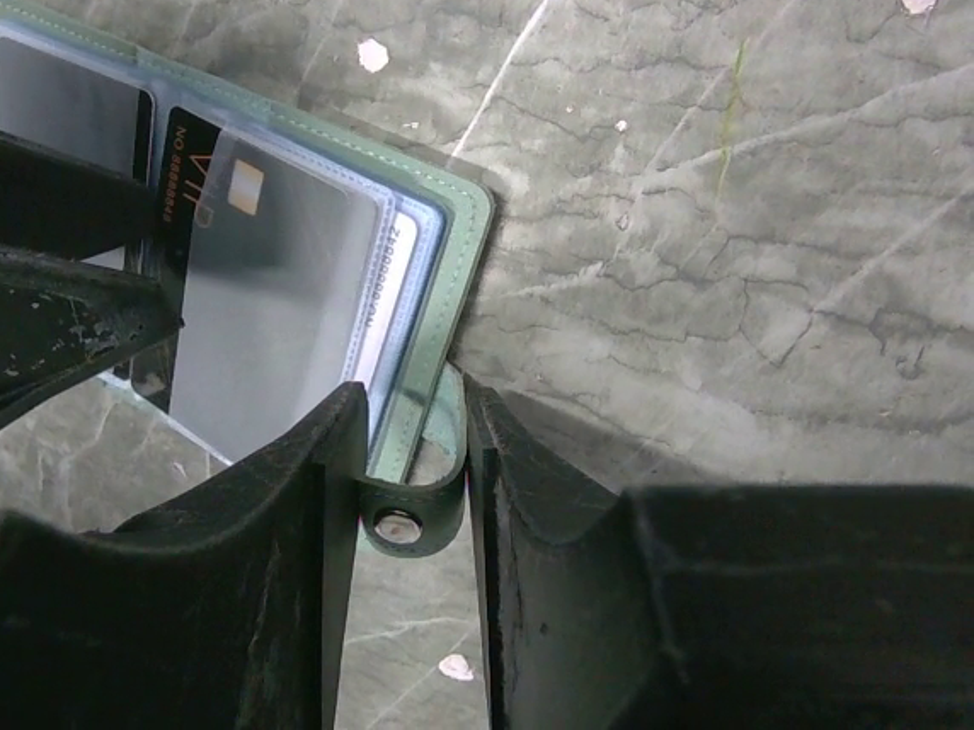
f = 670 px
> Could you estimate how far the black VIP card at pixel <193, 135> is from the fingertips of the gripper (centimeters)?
8.4 centimeters
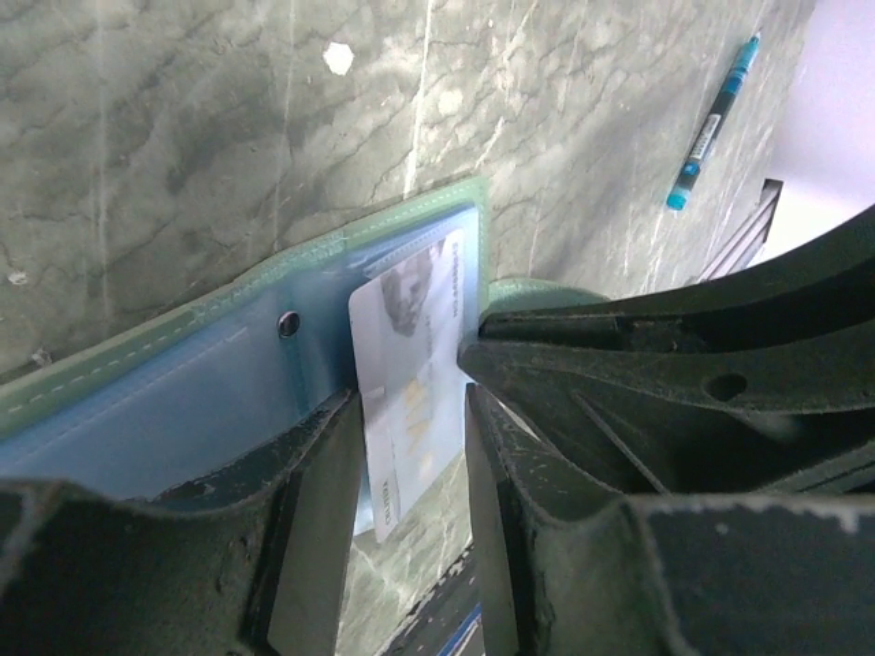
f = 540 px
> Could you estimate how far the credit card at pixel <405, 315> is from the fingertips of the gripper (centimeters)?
2.5 centimeters
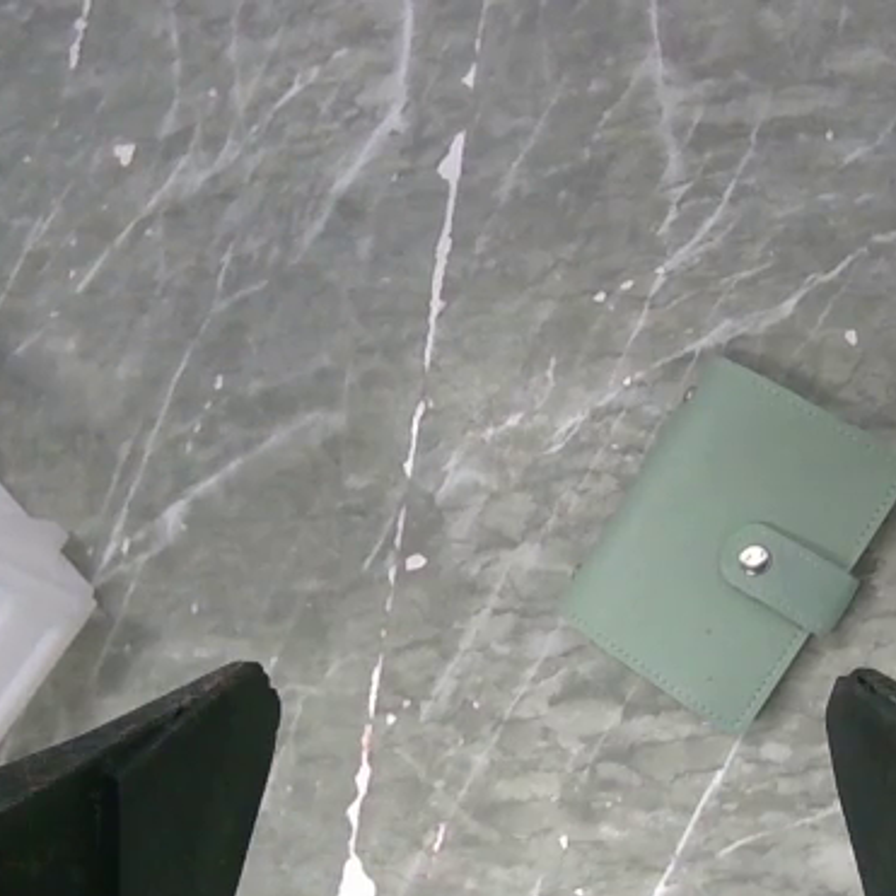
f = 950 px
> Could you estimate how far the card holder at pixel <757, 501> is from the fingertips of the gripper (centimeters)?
17.9 centimeters
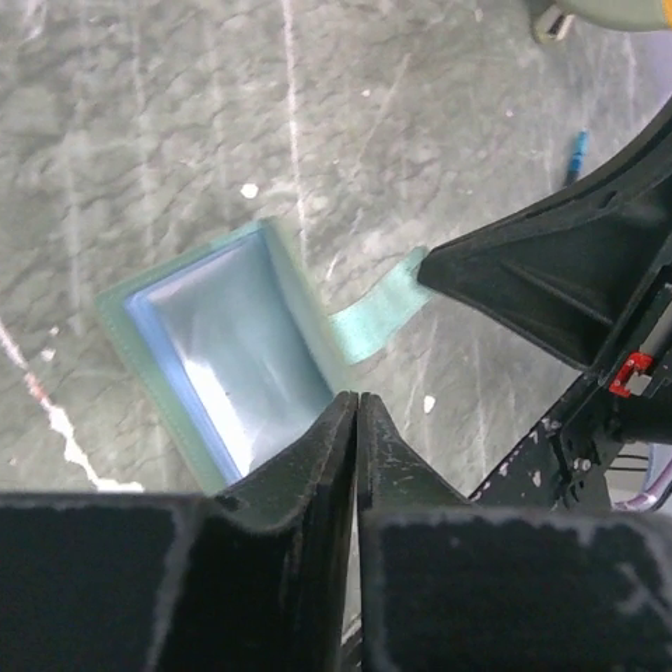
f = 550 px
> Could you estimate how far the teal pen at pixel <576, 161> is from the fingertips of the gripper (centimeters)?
36.5 centimeters
